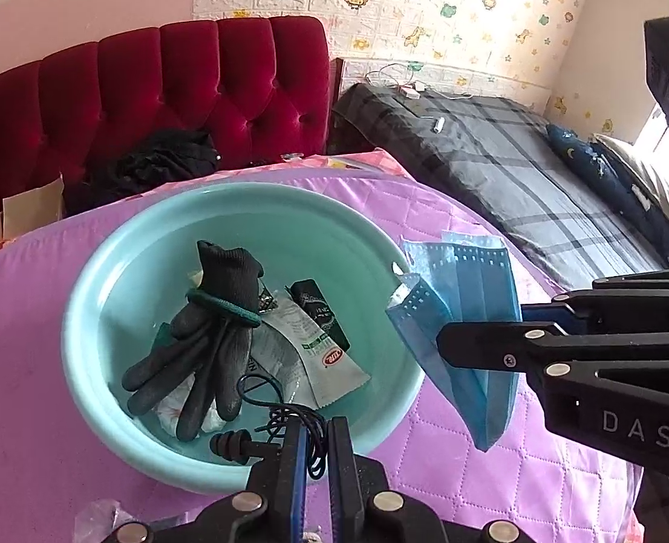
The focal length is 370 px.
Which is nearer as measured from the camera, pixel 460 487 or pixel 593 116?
pixel 460 487

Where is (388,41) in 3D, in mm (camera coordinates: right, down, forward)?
(228, -948, 1302)

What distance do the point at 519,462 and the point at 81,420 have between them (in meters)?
0.40

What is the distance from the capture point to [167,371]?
9.07 inches

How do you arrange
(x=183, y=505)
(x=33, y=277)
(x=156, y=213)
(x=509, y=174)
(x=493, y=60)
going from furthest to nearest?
(x=493, y=60) > (x=509, y=174) > (x=33, y=277) > (x=156, y=213) > (x=183, y=505)

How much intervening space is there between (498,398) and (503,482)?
204mm

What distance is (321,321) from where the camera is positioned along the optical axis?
33.0 cm

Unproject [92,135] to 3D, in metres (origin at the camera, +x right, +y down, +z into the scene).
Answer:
(-0.671, -0.422, 0.853)

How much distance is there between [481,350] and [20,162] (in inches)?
46.67

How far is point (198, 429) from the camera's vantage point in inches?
8.97

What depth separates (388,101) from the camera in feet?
4.18

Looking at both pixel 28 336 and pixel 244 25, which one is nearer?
pixel 28 336

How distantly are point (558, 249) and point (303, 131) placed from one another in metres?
0.88

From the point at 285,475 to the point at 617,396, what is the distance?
0.08 metres

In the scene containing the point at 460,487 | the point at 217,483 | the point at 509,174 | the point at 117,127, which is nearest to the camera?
the point at 217,483

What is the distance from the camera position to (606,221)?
3.824 ft

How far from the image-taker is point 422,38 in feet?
4.42

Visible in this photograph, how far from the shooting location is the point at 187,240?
33.0cm

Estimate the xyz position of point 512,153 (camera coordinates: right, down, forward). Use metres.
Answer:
(0.697, -0.489, 1.307)

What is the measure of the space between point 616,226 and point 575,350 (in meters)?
1.51

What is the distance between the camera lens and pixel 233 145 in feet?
3.61

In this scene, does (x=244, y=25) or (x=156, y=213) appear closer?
(x=156, y=213)

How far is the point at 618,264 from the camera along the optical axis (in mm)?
982
